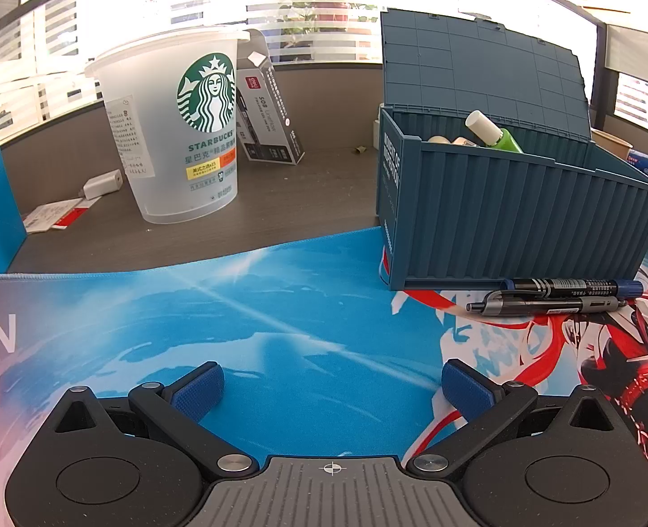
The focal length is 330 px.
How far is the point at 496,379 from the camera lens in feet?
0.477

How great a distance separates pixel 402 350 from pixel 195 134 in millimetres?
238

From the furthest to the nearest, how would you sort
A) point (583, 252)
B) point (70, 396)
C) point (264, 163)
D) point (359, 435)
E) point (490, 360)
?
point (264, 163) → point (583, 252) → point (490, 360) → point (359, 435) → point (70, 396)

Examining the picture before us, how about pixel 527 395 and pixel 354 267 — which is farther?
pixel 354 267

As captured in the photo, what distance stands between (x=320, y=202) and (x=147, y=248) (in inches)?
6.58

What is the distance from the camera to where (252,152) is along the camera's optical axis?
0.426 meters

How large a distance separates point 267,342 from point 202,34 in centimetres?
23.9

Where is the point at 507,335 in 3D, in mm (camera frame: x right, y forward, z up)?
(105, 168, -40)

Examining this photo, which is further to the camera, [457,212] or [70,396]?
[457,212]

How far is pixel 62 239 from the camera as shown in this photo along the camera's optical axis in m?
0.295

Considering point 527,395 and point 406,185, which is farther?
point 406,185

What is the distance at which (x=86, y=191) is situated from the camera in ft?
1.236

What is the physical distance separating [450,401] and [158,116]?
28.6 cm

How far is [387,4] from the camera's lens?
937 mm

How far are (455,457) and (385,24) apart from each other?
29.8 cm

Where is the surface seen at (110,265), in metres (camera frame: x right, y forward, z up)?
(-0.184, 0.246, 0.001)

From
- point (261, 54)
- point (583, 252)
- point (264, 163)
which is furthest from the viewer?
point (264, 163)

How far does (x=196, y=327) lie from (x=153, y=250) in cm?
11.8

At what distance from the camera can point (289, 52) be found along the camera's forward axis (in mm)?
1003

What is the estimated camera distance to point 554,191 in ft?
0.518

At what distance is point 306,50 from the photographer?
39.65 inches

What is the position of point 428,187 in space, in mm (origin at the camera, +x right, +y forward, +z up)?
(54, 166, 40)

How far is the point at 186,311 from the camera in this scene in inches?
7.64
